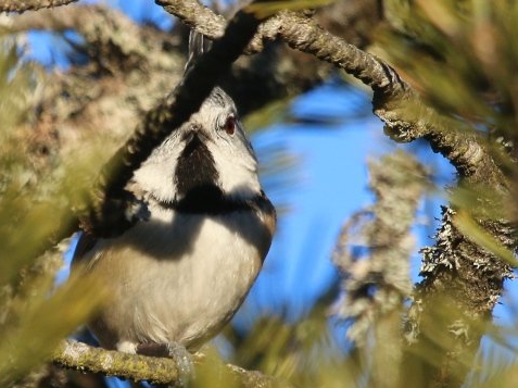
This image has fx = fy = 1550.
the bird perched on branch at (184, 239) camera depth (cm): 42.4
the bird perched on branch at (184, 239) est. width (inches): 2.0
